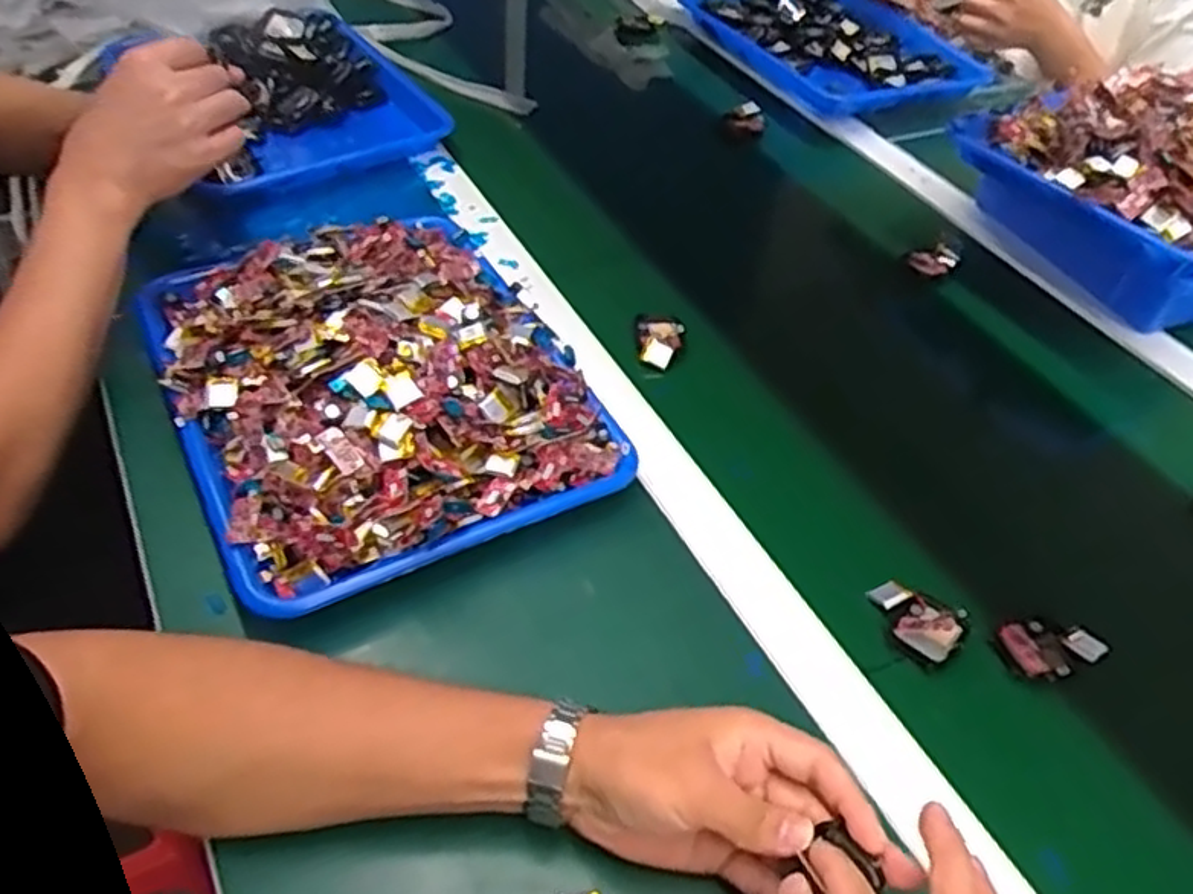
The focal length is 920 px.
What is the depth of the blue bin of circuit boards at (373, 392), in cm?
61.0
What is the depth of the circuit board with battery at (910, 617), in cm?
54.1
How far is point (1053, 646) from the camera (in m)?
0.52
